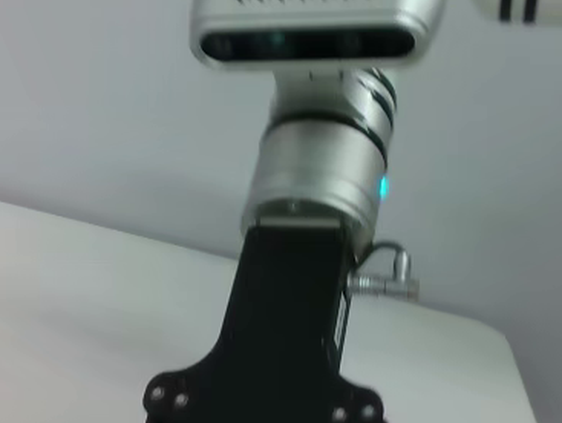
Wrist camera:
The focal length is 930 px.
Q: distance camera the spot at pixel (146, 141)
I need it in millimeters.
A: around 844 mm
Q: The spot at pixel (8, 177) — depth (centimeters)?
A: around 85.6 cm
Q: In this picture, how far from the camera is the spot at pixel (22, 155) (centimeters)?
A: around 84.9 cm
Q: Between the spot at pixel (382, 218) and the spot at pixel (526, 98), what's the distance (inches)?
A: around 6.6 in
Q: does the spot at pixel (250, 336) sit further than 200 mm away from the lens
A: yep
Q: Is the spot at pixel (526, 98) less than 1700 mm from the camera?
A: yep
